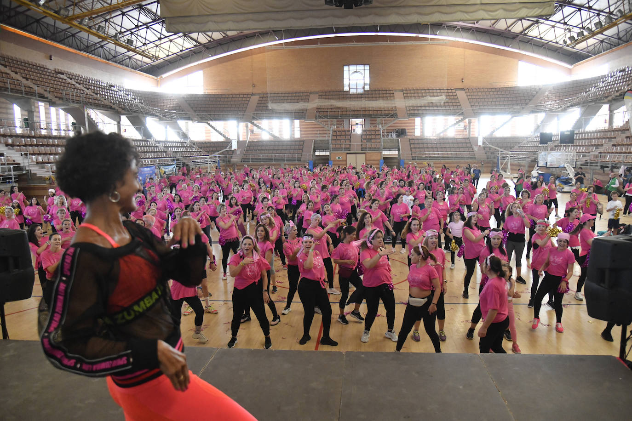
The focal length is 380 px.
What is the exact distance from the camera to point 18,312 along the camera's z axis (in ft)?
22.3

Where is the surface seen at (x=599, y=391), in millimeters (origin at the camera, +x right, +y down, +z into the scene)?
(2055, 1314, 2773)

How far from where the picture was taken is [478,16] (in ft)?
42.9

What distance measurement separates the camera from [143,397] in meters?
1.44

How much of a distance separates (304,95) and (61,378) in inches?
1438

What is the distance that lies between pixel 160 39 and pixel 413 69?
22.6 m

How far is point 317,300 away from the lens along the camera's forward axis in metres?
5.56

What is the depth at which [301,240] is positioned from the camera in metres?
7.15

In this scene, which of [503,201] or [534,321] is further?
[503,201]

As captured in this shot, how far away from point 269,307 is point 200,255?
5039mm

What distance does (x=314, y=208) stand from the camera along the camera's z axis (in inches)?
371

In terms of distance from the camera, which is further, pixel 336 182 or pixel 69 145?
pixel 336 182

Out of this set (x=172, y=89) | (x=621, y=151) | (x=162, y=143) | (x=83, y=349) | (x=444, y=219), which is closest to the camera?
(x=83, y=349)

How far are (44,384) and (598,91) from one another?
3470 cm

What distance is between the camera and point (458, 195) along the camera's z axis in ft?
34.2

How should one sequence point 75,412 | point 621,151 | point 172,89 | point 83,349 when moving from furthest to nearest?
point 172,89 → point 621,151 → point 75,412 → point 83,349

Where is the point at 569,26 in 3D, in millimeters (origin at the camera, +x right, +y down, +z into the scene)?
(18246, -13250, 27484)

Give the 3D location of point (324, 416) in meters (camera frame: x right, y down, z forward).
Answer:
(0.06, 1.40, 2.59)

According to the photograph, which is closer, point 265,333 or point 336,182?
point 265,333

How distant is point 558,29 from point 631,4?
29.5 feet

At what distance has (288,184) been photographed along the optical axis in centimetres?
1407

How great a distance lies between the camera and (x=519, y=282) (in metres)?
7.99

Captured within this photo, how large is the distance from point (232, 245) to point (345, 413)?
6.13m
